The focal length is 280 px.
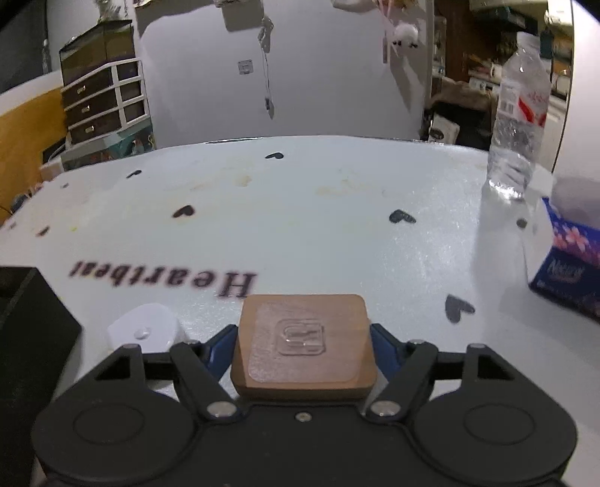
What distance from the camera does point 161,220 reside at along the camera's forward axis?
28.7 cm

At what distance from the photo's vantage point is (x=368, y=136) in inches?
38.47

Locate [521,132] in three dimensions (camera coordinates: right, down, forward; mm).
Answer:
(264, -156, 239)

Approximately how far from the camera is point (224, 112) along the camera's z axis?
3.209 feet

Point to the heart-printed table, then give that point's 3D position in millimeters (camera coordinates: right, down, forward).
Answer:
(300,210), at (-6, -51, 283)

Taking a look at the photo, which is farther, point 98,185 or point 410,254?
point 98,185

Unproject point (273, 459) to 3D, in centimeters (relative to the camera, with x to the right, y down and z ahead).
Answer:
(-0.6, 3.6, 4.1)

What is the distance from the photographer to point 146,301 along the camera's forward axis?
0.197 meters

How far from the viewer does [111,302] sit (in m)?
0.197

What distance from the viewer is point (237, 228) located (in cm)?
26.3

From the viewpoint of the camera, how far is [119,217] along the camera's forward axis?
1.002 feet

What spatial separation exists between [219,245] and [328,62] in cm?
91.0

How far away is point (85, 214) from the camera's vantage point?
32.4cm

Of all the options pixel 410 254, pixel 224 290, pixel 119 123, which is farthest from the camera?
pixel 119 123

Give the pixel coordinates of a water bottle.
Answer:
(519, 112)

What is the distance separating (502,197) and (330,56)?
2.729 feet

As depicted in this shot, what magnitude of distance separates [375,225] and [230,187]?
0.610 feet

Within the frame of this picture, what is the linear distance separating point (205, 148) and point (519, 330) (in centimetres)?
53.1

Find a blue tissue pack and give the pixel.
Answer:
[570,262]

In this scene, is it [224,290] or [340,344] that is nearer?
[340,344]
